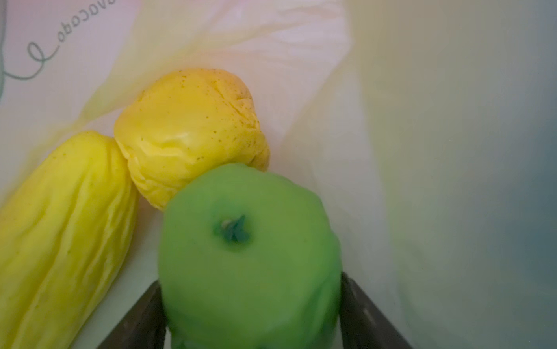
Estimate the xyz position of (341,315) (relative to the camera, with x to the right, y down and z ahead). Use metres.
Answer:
(0.020, 0.044, 0.098)

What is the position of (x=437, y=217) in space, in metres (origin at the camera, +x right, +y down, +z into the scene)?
(0.083, 0.020, 0.154)

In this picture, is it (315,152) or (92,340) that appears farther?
(315,152)

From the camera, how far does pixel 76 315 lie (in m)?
0.109

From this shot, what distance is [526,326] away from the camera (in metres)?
0.131

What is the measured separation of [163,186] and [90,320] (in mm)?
81

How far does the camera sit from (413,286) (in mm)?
140

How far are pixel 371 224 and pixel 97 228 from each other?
13.4 cm

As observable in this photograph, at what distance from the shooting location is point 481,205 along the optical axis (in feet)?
0.513

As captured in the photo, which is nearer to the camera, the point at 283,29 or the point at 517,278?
the point at 517,278

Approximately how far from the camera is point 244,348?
0.079m

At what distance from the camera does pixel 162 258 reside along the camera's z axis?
0.292 feet

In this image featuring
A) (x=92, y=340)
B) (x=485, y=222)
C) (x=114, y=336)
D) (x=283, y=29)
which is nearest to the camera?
(x=114, y=336)

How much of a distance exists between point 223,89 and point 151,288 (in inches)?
3.19

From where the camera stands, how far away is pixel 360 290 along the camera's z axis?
0.299 feet

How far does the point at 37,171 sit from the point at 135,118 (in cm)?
4.9

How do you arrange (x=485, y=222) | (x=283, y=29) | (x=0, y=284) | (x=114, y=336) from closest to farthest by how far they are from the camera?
(x=114, y=336) → (x=0, y=284) → (x=485, y=222) → (x=283, y=29)

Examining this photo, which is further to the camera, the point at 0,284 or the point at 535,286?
the point at 535,286

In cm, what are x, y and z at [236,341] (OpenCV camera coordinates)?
(-1.2, 4.3, 7.9)

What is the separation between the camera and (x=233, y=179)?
98 millimetres

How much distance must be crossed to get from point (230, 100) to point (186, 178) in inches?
1.53

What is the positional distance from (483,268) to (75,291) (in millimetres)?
183

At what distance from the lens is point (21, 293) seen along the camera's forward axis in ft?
0.310
